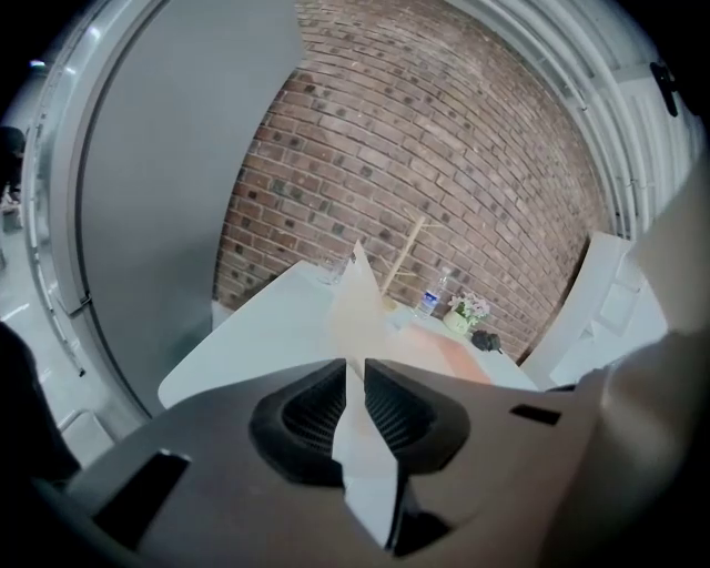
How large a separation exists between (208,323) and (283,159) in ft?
2.654

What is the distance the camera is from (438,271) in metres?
0.692

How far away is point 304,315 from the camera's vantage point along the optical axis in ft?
1.181

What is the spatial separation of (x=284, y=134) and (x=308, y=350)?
2.350 ft

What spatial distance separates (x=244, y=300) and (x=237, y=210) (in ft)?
1.317

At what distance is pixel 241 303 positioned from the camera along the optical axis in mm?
706

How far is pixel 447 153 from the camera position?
1.706 ft

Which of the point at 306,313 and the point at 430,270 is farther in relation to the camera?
the point at 430,270

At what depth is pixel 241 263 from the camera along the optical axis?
641 mm

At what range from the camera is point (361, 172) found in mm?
546

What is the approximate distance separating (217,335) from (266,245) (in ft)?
1.617

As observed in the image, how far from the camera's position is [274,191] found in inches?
21.78

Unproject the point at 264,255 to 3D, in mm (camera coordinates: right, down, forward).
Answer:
(-369, -99, 636)

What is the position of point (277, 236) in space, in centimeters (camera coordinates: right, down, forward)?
(-30.1, -16.9, 61.4)

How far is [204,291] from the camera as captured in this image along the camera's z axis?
0.555 metres

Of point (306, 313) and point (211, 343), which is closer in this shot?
point (211, 343)

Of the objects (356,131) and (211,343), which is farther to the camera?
(356,131)
